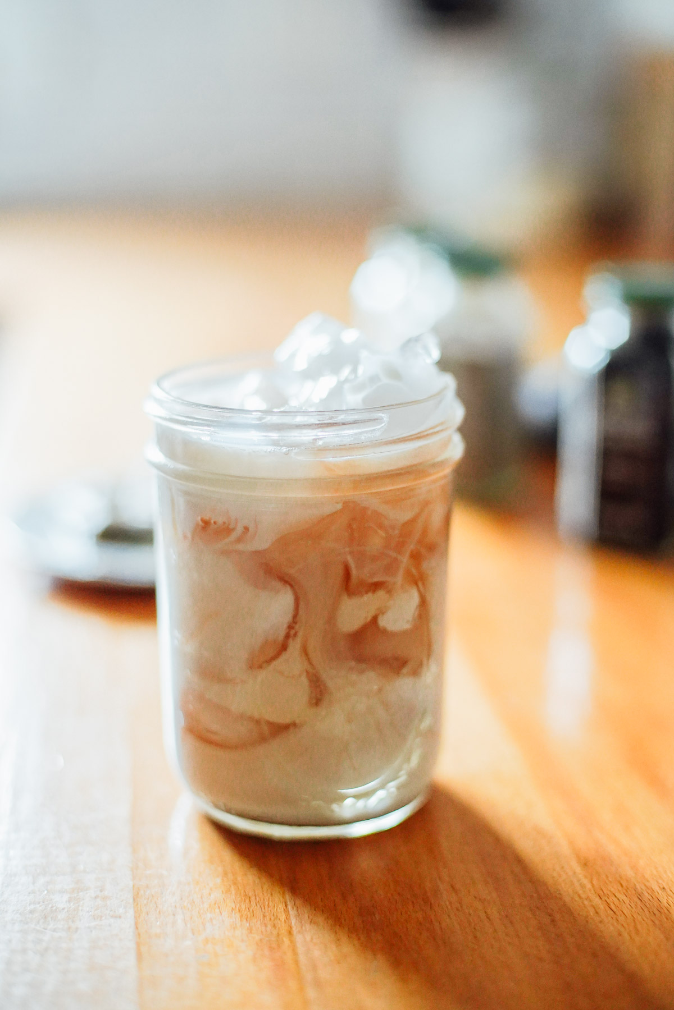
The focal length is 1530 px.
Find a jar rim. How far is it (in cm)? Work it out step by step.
Pixel: (284, 419)
Opposite edges: (147, 398), (460, 422)
Apparent size = sqrt((460 - 147)^2 + (422 - 398)^2) = 314 px
True size: about 7.3 cm
Depth = focal length * true size / apparent size = 1530 * 7.3 / 314 = 35.6 cm
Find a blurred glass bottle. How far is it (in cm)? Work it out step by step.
Pixel: (462, 330)
Opposite edges: (401, 227), (514, 488)
Apparent size = sqrt((514 - 401)^2 + (488 - 227)^2) = 284 px
True size: about 11.6 cm
Depth = focal length * true size / apparent size = 1530 * 11.6 / 284 = 62.5 cm
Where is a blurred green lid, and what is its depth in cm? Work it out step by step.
Pixel: (459, 252)
Opposite edges: (404, 226), (500, 271)
Apparent size = sqrt((500 - 404)^2 + (271 - 226)^2) = 106 px
True size: about 4.3 cm
Depth = focal length * true size / apparent size = 1530 * 4.3 / 106 = 62.1 cm
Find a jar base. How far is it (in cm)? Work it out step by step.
Pixel: (312, 828)
Opposite edges: (202, 812), (424, 802)
Apparent size = sqrt((424 - 202)^2 + (812 - 802)^2) = 222 px
True size: about 5.5 cm
Depth = focal length * true size / apparent size = 1530 * 5.5 / 222 = 37.9 cm
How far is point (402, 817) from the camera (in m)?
0.386
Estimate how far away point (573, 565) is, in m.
0.550
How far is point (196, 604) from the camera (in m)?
0.366
